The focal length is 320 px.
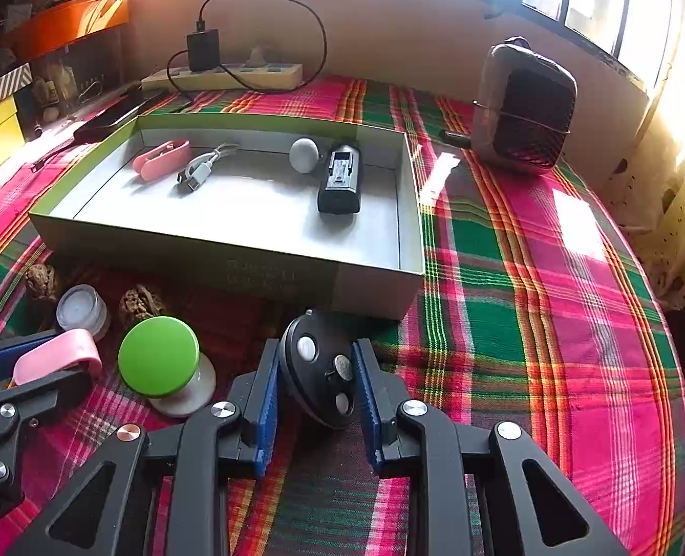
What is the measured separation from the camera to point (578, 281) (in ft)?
0.644

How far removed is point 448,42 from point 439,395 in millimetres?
512

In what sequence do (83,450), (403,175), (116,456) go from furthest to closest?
(403,175) > (83,450) > (116,456)

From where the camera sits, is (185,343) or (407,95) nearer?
(185,343)

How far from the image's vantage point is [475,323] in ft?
0.520

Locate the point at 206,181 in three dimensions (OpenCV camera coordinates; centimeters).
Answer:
(-10.0, -7.2, 21.0)

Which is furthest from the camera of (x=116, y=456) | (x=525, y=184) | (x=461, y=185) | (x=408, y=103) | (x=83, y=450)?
(x=408, y=103)

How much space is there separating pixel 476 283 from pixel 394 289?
7.2cm

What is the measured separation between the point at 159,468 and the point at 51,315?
0.139m

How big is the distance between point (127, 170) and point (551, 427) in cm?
35.1

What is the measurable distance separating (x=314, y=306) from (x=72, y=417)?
13.4cm

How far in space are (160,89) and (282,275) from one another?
43.1 centimetres

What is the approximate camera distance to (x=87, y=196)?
181mm

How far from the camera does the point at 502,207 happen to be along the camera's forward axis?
0.787ft

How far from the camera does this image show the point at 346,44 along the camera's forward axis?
41.4 cm

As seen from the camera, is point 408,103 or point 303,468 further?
point 408,103

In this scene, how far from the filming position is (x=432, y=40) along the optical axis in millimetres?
384

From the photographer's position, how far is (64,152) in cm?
23.9

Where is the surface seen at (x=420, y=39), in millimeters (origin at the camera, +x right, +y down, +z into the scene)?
(135, -379, 388)

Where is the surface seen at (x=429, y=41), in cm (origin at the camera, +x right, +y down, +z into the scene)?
(15.0, -37.7, 38.7)

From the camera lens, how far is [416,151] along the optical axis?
286 millimetres

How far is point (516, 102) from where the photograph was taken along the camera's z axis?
0.233m
